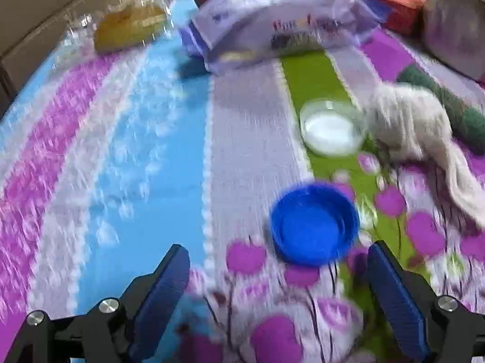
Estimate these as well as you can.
**Question:** If the crumpled white tissue were knocked straight sideways toward the farther of the photo's left and right edges, which edge would it head for, left or right?
**Answer:** Left.

**Question:** If a tool sweeps the crumpled white tissue rightward in the camera image, does the crumpled white tissue get closer to the blue bottle cap @ [314, 224]?
**Answer:** No.

